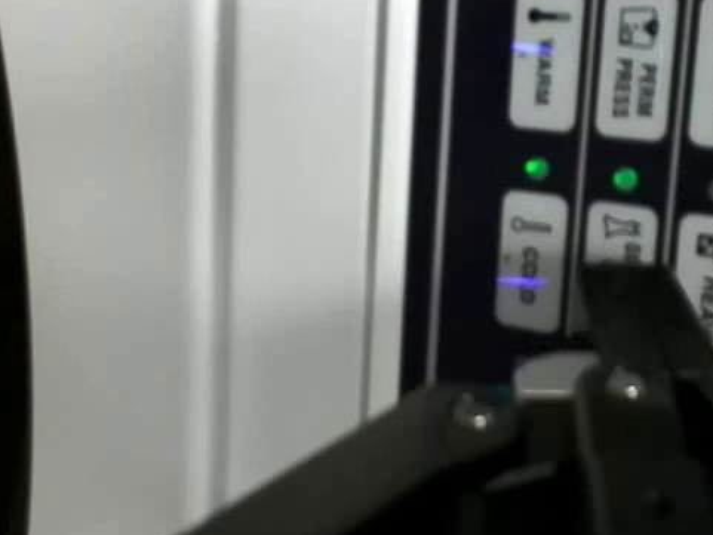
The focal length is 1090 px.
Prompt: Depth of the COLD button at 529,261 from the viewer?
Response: 198 millimeters from the camera.

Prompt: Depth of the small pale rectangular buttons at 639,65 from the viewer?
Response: 181 millimeters from the camera.

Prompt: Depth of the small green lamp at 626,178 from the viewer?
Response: 185 millimeters from the camera.

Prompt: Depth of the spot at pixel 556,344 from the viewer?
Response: 196 millimeters from the camera.

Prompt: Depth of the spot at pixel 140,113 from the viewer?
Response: 254 millimeters from the camera.

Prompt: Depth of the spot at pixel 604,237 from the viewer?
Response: 189 millimeters from the camera.

